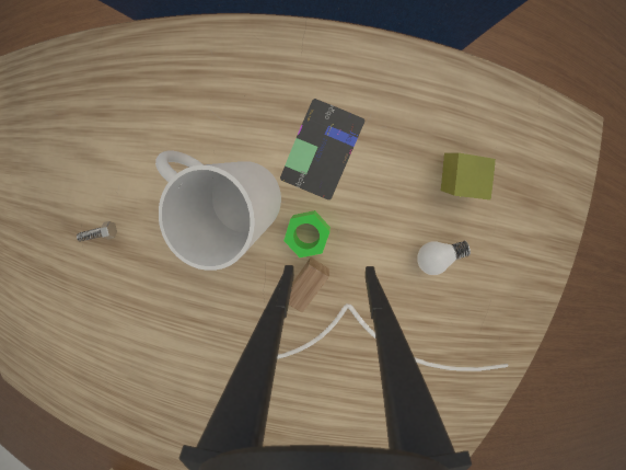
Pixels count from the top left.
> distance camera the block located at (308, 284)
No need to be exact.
Close to 293 mm.
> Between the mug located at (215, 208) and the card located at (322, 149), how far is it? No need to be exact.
That's roughly 123 mm.
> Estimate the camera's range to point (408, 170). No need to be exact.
283 mm from the camera.
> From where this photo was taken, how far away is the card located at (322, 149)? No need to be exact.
It's 284 mm away.
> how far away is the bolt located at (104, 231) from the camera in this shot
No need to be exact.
Approximately 304 mm.
